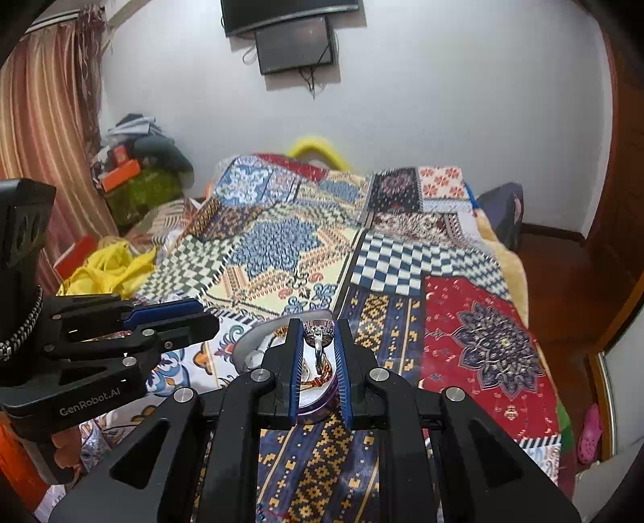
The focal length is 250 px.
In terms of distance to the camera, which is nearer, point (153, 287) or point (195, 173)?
point (153, 287)

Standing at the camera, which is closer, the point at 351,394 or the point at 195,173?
the point at 351,394

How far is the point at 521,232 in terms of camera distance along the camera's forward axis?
123.1 centimetres

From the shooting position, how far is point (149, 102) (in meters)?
1.223

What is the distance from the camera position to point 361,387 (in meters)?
0.075

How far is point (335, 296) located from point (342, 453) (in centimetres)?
16.4

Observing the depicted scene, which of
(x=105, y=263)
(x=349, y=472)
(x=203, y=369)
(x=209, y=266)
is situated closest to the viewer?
(x=349, y=472)

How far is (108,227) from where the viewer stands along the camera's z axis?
53.57 inches

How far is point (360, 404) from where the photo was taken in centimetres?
6.9

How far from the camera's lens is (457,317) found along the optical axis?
0.221 metres

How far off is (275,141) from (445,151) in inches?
38.37

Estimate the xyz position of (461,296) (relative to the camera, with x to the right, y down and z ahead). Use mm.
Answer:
(169, 35, 249)

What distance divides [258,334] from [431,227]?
1.471 ft

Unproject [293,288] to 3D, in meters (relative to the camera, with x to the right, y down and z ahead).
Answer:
(-0.023, 0.026, 0.290)

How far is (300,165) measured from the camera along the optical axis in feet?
2.399

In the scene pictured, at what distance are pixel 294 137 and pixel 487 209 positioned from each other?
1139mm

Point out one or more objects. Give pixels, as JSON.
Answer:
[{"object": "silver ring", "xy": [319, 336]}, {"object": "dark screen", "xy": [296, 44]}]

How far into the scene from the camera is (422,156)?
46.39 inches
